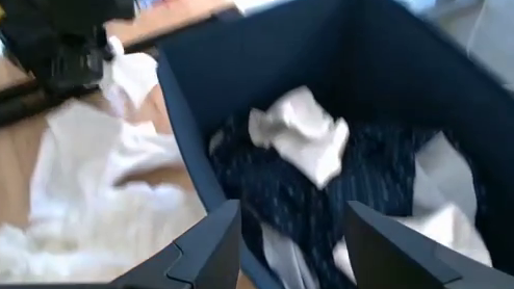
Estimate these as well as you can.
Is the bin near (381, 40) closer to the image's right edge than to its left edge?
yes
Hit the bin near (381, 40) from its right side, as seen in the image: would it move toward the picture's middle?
yes
